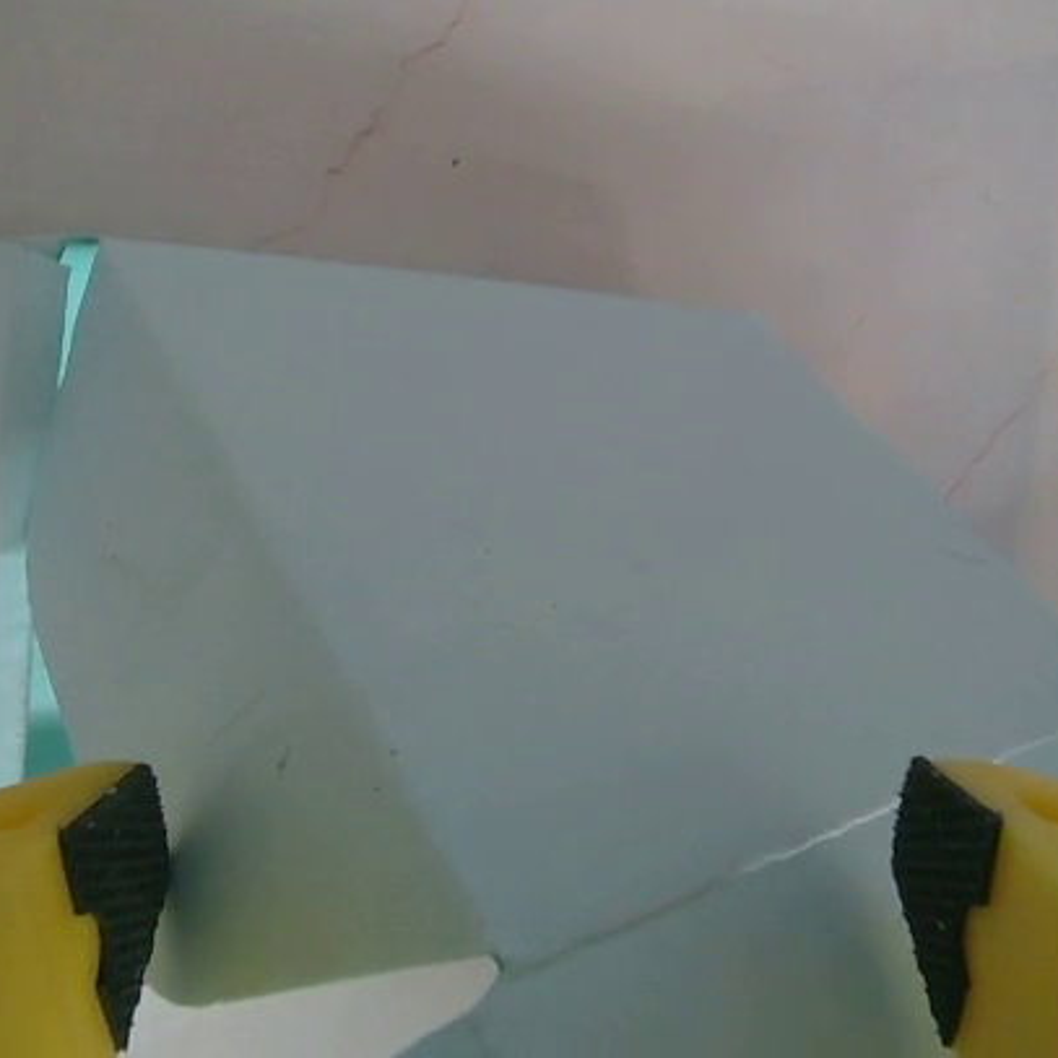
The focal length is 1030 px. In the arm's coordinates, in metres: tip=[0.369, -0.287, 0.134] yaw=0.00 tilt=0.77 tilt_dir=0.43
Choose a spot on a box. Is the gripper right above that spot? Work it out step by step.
Box: pixel (541, 541)
Spot straight below the gripper: (533, 813)
Error right in the image: about 0.028 m
Error up in the image: about 0.014 m
Image right, in the arm's axes = (cos(yaw), sin(yaw)) = (cos(0.00), sin(0.00)) = (1.000, 0.000)
Image up, in the arm's axes = (-sin(yaw), cos(yaw)) = (0.000, 1.000)
Move = error right * image right + error up * image up = 0.028 * (1.000, 0.000) + 0.014 * (0.000, 1.000) = (0.028, 0.014) m
Target = tip + move = (0.369, -0.287) + (0.028, 0.014) = (0.397, -0.273) m
Length of the move = sqrt(0.028^2 + 0.014^2) = 0.031 m
Lined up (within 0.02 m)? 0.031 >= 0.02, so no
